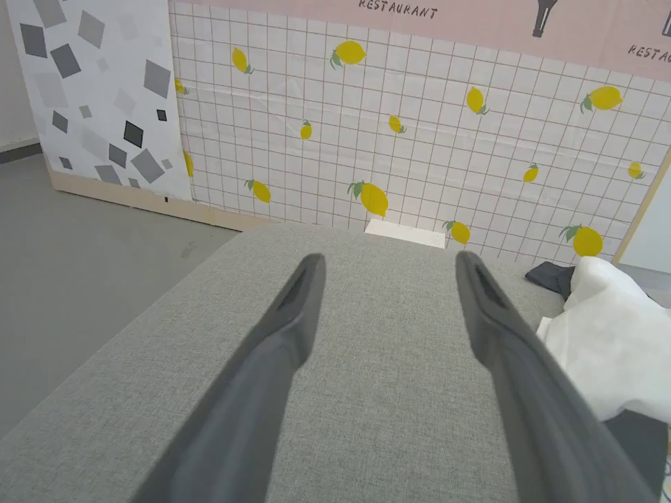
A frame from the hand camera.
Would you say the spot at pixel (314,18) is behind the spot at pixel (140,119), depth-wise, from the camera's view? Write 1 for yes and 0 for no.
0

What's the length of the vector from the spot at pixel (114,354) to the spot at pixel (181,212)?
97.4 cm

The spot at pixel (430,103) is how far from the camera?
79.9 cm

